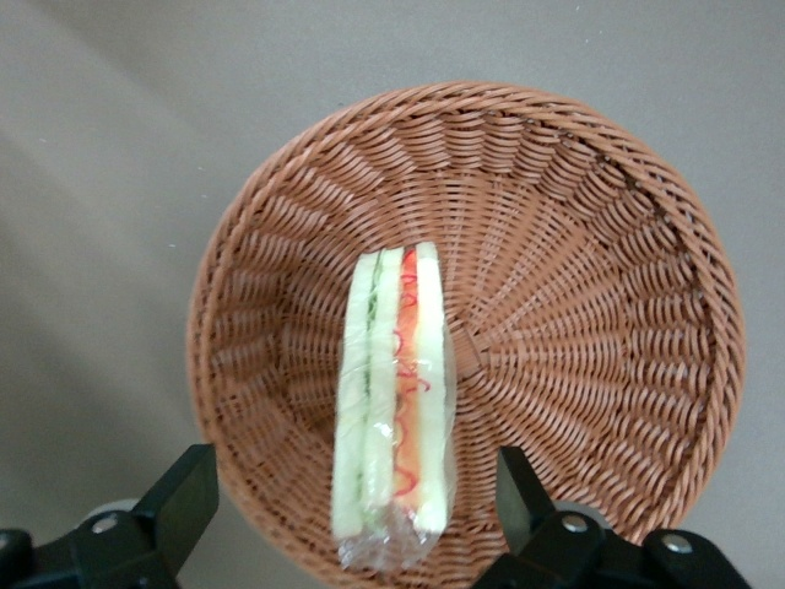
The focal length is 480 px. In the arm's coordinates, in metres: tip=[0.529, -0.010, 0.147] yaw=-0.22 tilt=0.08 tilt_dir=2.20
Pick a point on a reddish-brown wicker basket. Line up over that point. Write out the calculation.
Reddish-brown wicker basket: pixel (595, 318)
Spot straight below the gripper: (374, 407)
Gap right in the image ≈ 0.124 m
Gap up in the image ≈ 0.026 m
Image right, in the arm's axes = (cos(yaw), sin(yaw)) = (cos(-0.22), sin(-0.22)) = (0.976, -0.218)
Image up, in the arm's axes = (-sin(yaw), cos(yaw)) = (0.218, 0.976)
Move = gap right × image right + gap up × image up = 0.124 × (0.976, -0.218) + 0.026 × (0.218, 0.976) = (0.127, -0.002) m
Target = tip + move = (0.529, -0.010) + (0.127, -0.002) = (0.656, -0.012) m
Length of the move = √(0.127² + (-0.002)²) = 0.127 m
Lined up to begin with (within 0.02 m)? 0.127 ≥ 0.02, so no
